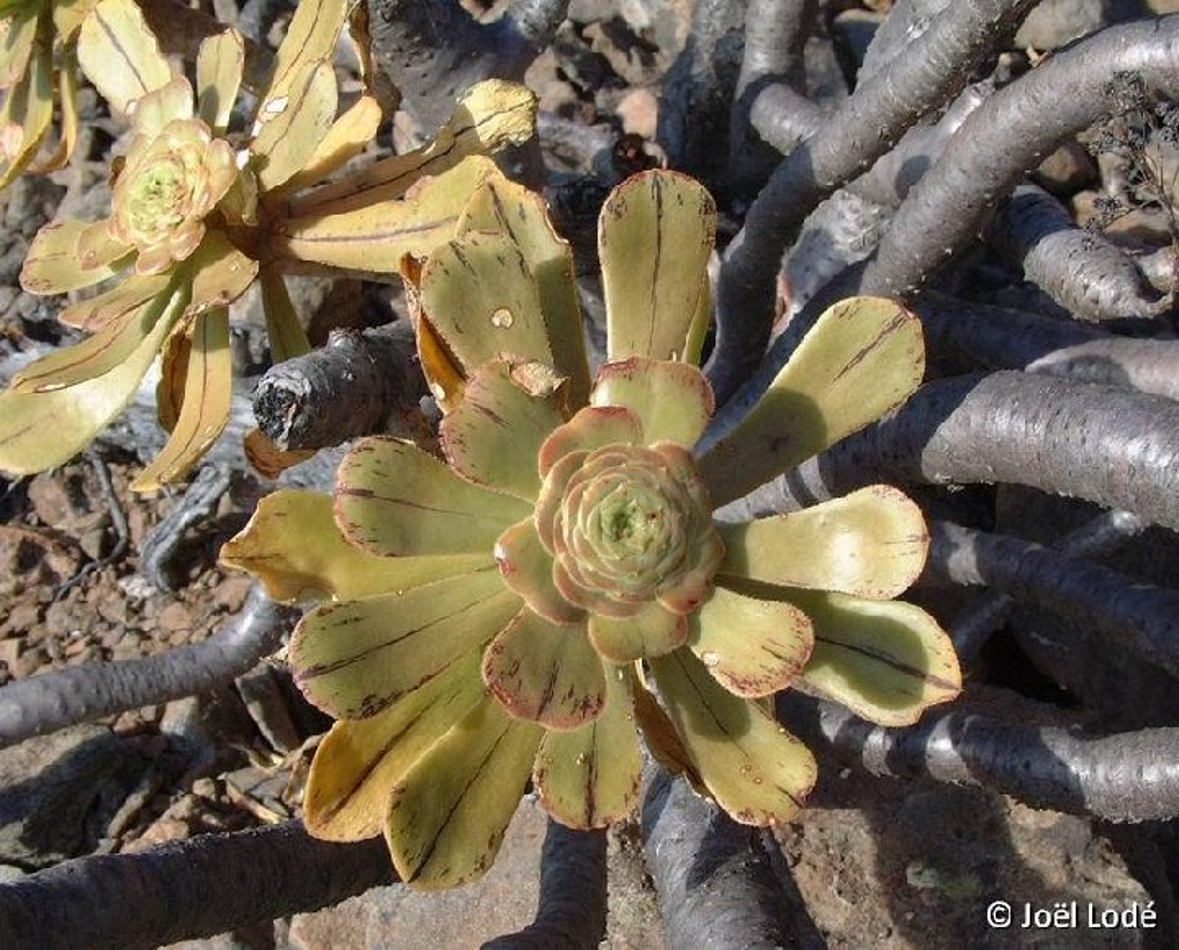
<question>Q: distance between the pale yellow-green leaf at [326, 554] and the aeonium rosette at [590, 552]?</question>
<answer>around 6.0 cm</answer>
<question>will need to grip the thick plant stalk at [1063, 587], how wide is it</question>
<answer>around 1.6 cm</answer>
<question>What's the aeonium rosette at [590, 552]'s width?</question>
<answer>around 17.2 cm</answer>
